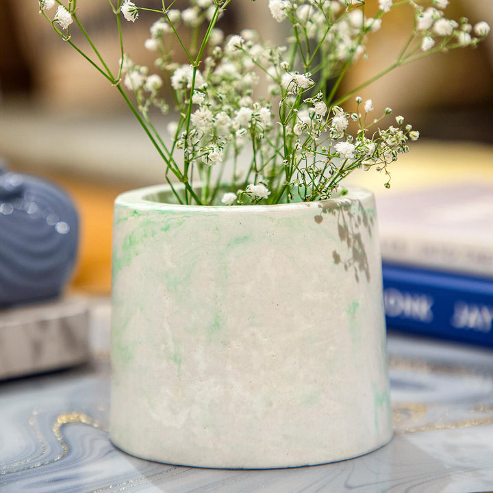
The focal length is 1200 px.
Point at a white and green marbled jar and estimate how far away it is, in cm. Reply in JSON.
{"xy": [248, 331], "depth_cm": 38.7}
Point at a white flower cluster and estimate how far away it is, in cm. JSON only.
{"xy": [446, 28], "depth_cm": 40.8}
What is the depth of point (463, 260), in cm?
53.4
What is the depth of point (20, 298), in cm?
49.6
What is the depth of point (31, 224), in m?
0.492
